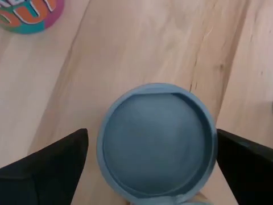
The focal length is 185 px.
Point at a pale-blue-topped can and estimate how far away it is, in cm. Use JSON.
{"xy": [156, 143], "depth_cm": 10.2}
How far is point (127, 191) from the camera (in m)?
0.093
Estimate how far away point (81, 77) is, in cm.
15.0
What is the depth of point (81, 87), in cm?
15.0
